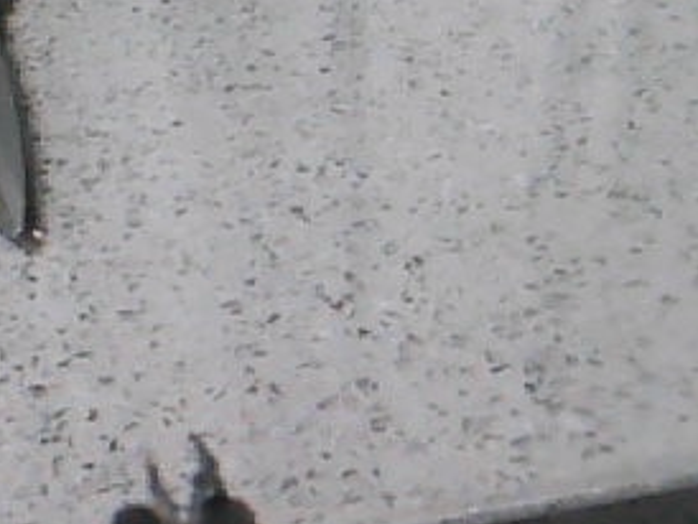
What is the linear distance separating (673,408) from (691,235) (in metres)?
0.042

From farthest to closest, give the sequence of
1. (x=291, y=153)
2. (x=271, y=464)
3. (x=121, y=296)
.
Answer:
(x=291, y=153) → (x=121, y=296) → (x=271, y=464)

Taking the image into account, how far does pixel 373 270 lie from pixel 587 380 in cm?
4.1

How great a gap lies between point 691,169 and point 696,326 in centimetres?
4.3

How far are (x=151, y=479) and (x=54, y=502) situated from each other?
2.2cm

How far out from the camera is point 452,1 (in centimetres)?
29.3

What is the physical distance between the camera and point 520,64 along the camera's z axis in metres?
0.268

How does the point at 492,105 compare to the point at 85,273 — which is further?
the point at 492,105

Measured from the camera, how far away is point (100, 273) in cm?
21.7

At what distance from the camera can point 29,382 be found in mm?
195

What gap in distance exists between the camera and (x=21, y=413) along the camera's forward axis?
190mm

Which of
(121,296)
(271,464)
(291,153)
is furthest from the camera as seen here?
(291,153)

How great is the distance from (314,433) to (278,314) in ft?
0.092

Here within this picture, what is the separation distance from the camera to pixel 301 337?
0.664 feet

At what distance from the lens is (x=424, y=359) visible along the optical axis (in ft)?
0.648

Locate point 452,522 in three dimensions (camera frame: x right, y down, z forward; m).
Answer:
(0.014, 0.035, 0.174)

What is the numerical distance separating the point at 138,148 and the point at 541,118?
8.0 cm

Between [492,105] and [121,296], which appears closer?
[121,296]

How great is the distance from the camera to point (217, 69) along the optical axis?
27.3cm

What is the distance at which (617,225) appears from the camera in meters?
0.223

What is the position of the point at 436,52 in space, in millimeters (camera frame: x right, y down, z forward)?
(19, -46, 275)

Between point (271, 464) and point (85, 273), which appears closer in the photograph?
point (271, 464)

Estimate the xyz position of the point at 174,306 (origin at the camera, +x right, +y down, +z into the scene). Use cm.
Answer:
(-2.9, 0.8, 20.9)
